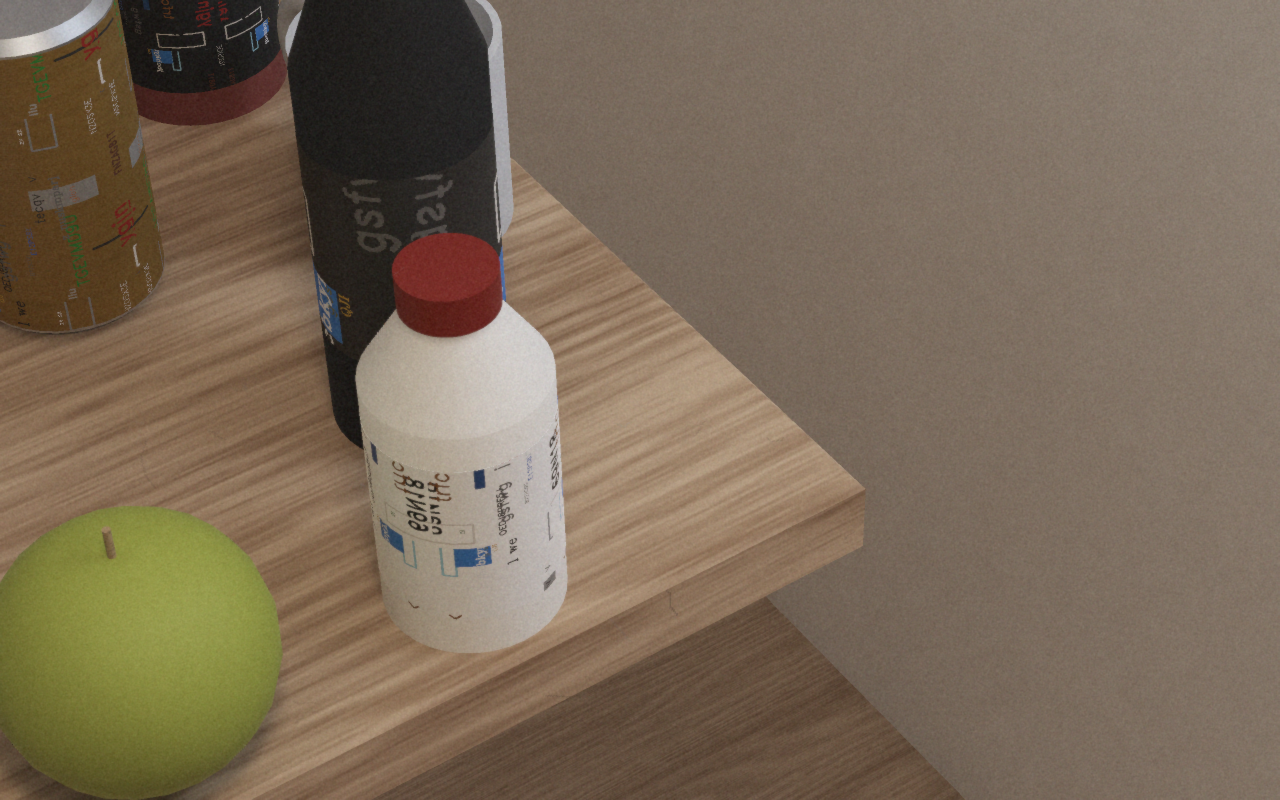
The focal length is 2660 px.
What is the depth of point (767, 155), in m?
1.459
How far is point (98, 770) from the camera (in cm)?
72.3
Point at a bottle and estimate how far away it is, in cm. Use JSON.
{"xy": [462, 454], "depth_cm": 74.5}
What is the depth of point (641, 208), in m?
1.619
